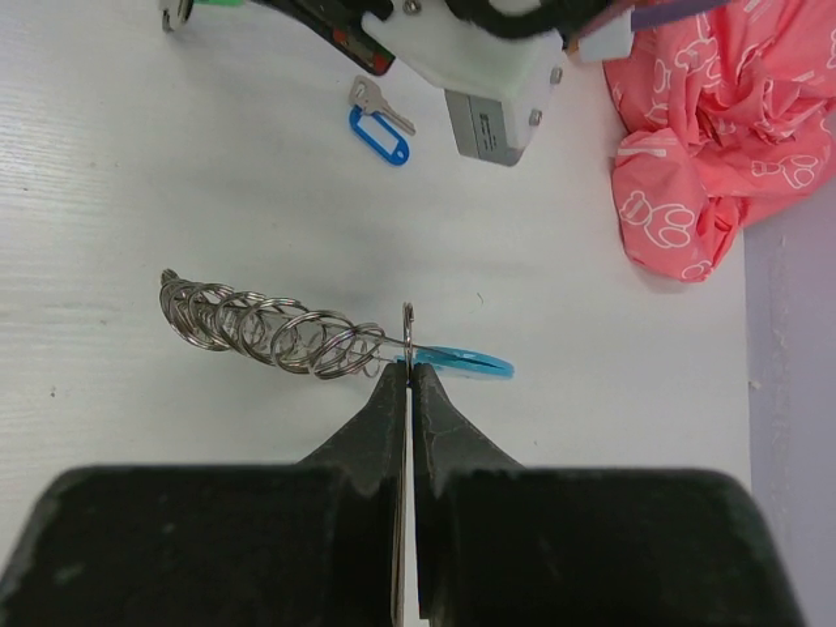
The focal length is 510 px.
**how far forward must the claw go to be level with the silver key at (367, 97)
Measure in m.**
0.240

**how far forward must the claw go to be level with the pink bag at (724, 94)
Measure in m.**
0.341

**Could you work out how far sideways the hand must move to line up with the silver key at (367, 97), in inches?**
left: 1.2

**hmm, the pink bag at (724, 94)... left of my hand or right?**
right

